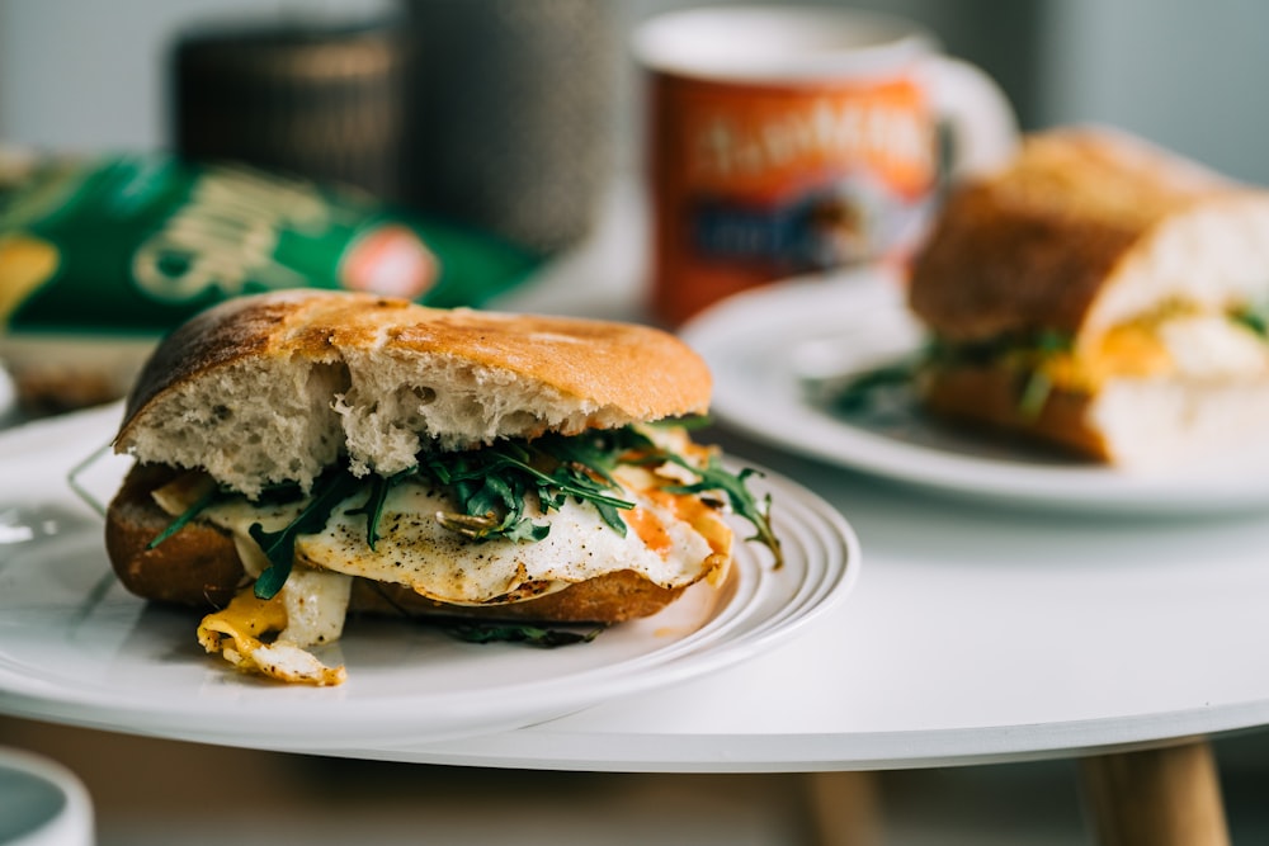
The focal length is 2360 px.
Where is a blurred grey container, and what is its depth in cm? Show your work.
Position in the image: (293, 100)
Opposite edges: (171, 80), (402, 116)
Span in the image = √((402 − 171)² + (116 − 80)²) = 234 px
Real span ≈ 8.8 cm
Distance from the camera = focal length × real span / span in the image = 2360 × 8.8 / 234 = 88.8 cm
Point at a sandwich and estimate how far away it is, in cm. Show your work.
Position in the image: (415, 472)
Opposite edges: (126, 477), (750, 472)
Span in the image = √((750 − 126)² + (477 − 472)²) = 624 px
Real span ≈ 13.1 cm
Distance from the camera = focal length × real span / span in the image = 2360 × 13.1 / 624 = 49.5 cm
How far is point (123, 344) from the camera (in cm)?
73.3
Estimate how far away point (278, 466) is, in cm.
49.8
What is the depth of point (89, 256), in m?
0.756
